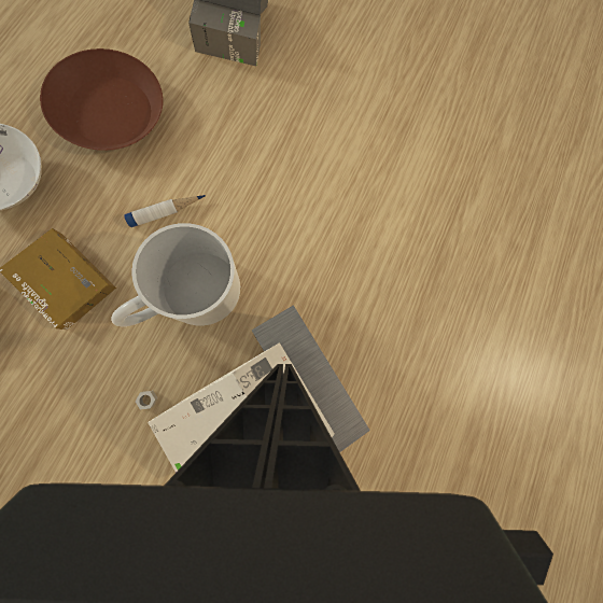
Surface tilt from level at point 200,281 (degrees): 0
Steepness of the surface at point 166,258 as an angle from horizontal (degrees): 90
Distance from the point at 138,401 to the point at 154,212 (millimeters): 192
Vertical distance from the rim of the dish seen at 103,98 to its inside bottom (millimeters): 17
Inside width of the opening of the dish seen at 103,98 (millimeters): 119
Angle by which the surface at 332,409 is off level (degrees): 0
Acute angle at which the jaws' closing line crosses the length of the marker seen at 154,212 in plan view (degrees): 25
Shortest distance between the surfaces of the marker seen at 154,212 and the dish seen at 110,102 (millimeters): 65
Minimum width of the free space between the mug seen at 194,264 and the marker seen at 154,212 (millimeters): 46
